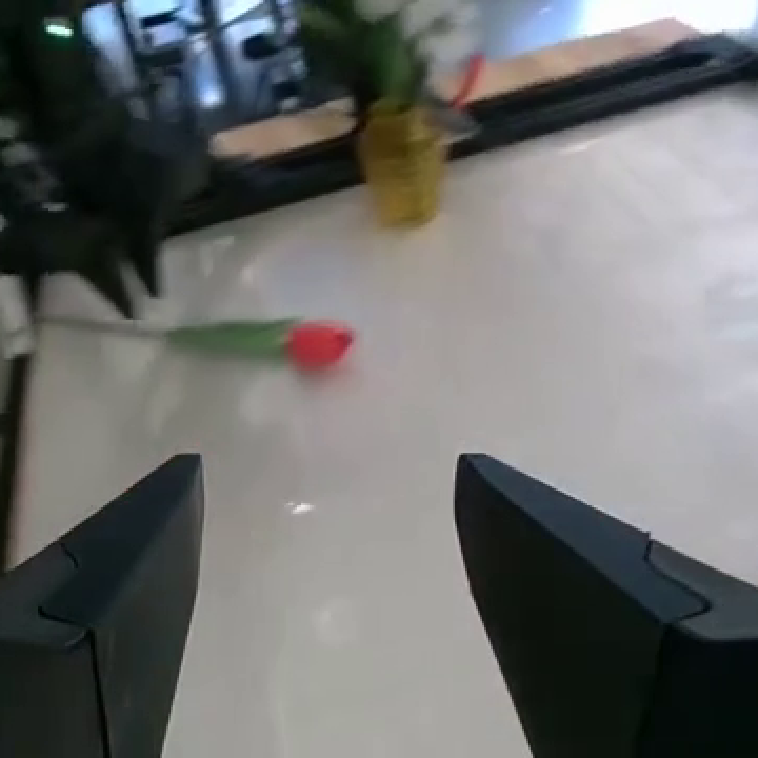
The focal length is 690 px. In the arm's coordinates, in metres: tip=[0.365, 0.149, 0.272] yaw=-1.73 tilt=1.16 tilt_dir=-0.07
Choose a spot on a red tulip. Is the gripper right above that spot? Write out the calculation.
Red tulip: pixel (318, 337)
Going straight down, the gripper lands: below the picture
Offset right in the picture ~ -0.036 m
Offset up in the picture ~ 0.306 m
Picture right, in the arm's axes = (cos(yaw), sin(yaw)) = (cos(-1.73), sin(-1.73)) = (-0.159, -0.987)
Picture up, in the arm's axes = (-sin(yaw), cos(yaw)) = (0.987, -0.159)
Move = offset right * picture right + offset up * picture up = -0.036 * (-0.159, -0.987) + 0.306 * (0.987, -0.159) = (0.308, -0.013) m
Goal = tip + move = (0.365, 0.149) + (0.308, -0.013) = (0.673, 0.136) m
Length of the move = sqrt(0.308**2 + (-0.013)**2) = 0.308 m
Lined up (within 0.02 m)? 0.308 >= 0.02, so no
